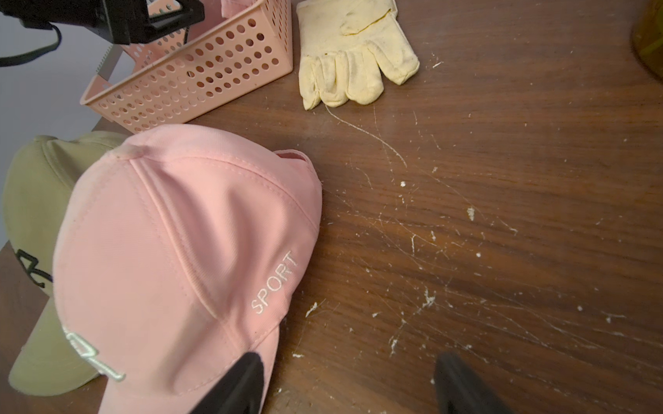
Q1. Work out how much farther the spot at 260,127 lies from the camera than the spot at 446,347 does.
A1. 179 millimetres

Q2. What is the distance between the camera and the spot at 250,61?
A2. 343 millimetres

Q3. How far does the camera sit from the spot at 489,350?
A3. 152 millimetres

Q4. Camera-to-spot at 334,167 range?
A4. 262 millimetres

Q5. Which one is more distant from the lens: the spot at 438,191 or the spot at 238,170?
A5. The spot at 438,191

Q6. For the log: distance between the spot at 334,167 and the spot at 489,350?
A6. 185 millimetres

